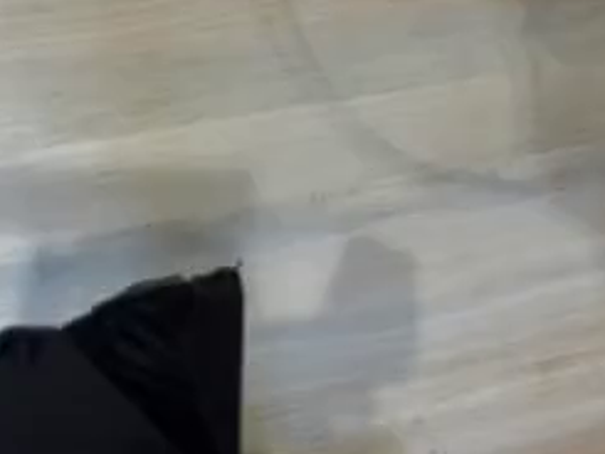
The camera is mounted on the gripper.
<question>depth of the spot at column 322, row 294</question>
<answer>Looks like 46.3 centimetres.</answer>
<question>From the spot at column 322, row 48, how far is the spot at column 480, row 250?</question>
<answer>Roughly 13.6 centimetres.</answer>
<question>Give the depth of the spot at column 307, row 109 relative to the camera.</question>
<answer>It's about 46.0 centimetres away.</answer>
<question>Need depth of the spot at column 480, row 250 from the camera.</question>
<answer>Estimated at 48.6 centimetres.</answer>
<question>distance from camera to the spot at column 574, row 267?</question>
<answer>About 50.0 centimetres from the camera.</answer>
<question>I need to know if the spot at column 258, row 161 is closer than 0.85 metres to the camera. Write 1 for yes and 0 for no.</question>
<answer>1</answer>
